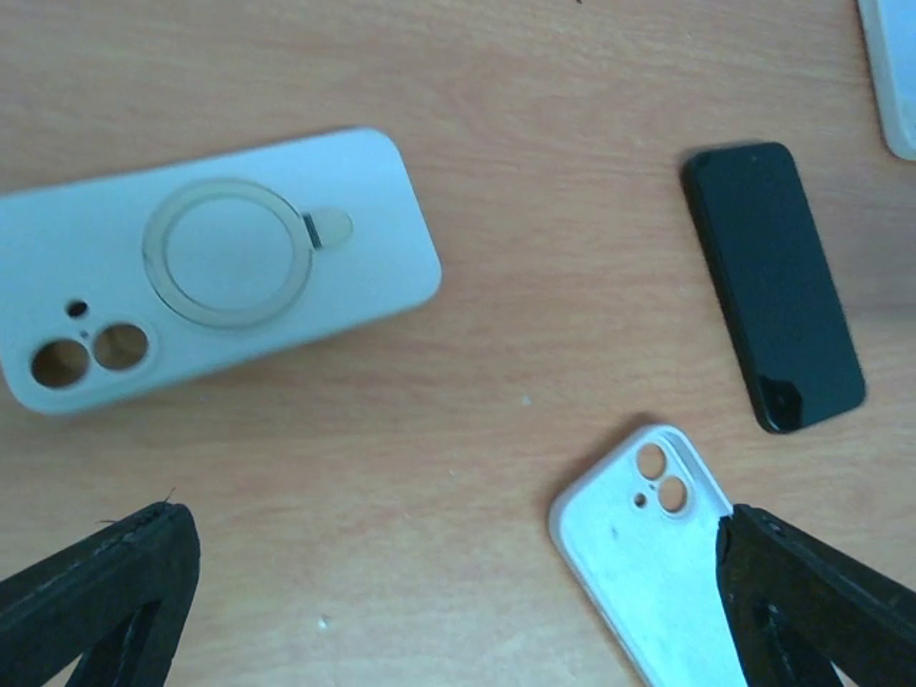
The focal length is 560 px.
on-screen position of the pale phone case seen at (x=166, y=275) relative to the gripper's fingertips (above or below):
above
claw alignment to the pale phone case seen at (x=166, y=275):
left: 10.1 cm / up: 0.8 cm
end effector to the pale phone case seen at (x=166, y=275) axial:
10.9 cm
